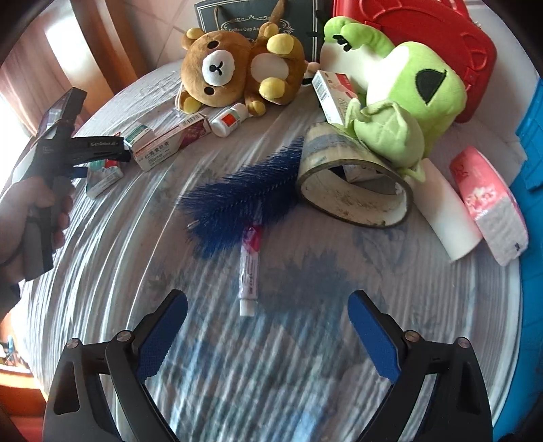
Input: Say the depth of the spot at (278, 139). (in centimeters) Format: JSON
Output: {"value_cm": 23.0}
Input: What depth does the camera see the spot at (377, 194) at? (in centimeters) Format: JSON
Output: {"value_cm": 18.7}
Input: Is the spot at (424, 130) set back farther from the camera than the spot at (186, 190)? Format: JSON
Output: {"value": false}
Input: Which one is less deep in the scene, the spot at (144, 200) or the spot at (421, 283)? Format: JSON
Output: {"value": "spot at (421, 283)"}
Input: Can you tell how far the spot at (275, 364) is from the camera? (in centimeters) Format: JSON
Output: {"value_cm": 14.0}
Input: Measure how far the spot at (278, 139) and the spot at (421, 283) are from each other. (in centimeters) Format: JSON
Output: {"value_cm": 21.8}
